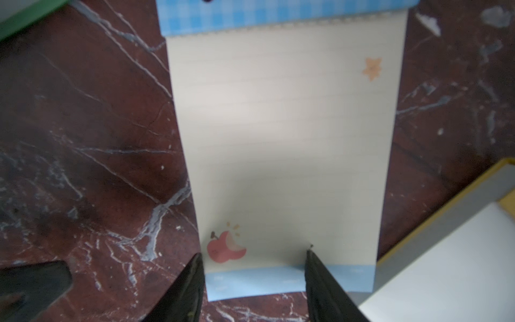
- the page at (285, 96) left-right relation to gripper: right
